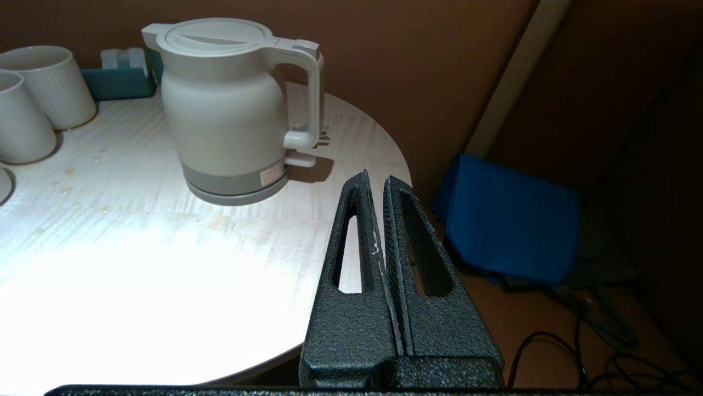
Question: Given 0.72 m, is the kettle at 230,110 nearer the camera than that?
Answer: Yes.

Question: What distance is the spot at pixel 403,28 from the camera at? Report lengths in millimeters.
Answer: Looks like 631 mm.

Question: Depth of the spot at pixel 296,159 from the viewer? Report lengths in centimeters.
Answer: 44.0 cm, roughly.

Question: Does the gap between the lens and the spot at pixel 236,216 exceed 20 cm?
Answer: Yes.

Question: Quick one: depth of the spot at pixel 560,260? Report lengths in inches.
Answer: 24.4 in from the camera.

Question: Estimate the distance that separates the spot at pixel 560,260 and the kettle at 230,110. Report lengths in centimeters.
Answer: Looks like 58.8 cm.

